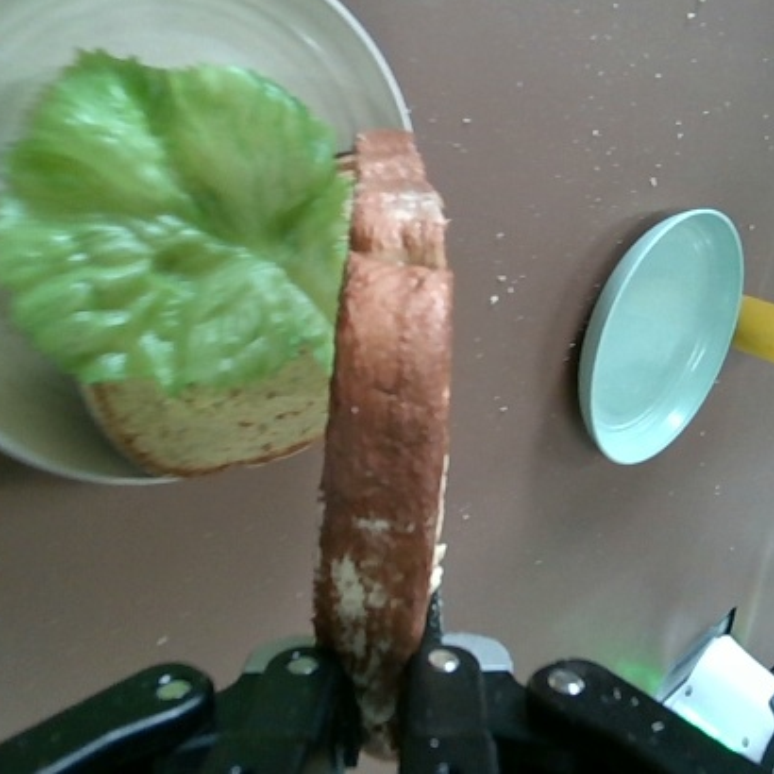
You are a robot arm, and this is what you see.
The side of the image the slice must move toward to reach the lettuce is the left.
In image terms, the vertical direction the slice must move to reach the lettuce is up.
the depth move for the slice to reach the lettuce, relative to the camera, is farther
